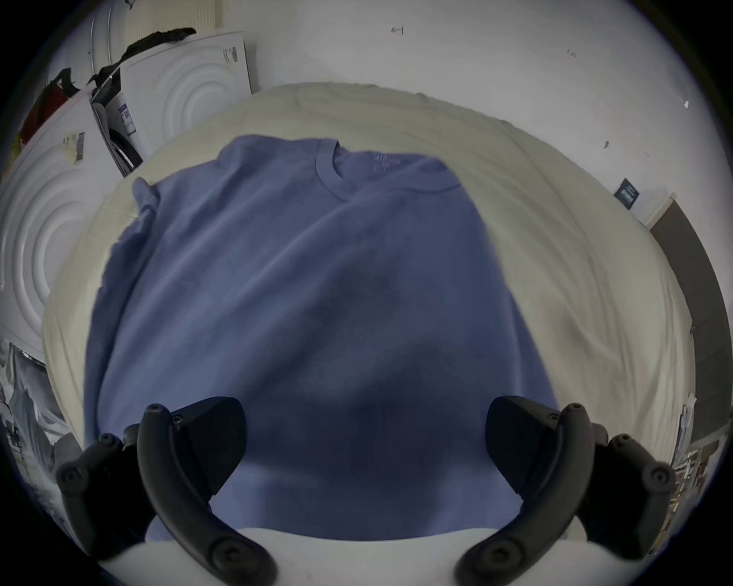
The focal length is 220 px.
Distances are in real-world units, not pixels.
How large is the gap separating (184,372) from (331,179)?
222mm

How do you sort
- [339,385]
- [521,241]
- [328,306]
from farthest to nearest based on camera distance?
[521,241] > [328,306] > [339,385]

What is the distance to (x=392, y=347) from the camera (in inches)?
5.62

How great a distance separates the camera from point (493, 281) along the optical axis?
6.64 inches

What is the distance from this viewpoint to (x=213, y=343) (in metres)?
0.13

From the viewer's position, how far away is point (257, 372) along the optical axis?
4.85 inches

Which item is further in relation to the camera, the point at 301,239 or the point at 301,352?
the point at 301,239

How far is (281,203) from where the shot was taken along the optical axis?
0.620 feet

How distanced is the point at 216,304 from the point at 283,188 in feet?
0.41

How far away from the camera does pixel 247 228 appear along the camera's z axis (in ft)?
0.58

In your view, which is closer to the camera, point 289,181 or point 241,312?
point 241,312

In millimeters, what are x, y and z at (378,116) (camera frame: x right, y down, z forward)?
(21, -308, 294)

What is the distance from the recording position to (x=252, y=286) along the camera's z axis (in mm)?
152

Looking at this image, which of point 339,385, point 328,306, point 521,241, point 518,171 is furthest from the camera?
point 518,171

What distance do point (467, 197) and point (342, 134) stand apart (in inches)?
7.37

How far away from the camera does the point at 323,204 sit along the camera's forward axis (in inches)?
7.64

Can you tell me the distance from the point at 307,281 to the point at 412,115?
39.6 centimetres

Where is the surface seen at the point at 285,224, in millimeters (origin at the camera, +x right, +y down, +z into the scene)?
(-74, -63, 182)

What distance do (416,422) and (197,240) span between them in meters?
0.24

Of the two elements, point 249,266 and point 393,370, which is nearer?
point 393,370

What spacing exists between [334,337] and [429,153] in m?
0.25

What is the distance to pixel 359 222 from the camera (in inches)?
7.21

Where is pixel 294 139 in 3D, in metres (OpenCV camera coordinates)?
(-0.097, -0.208, 0.233)
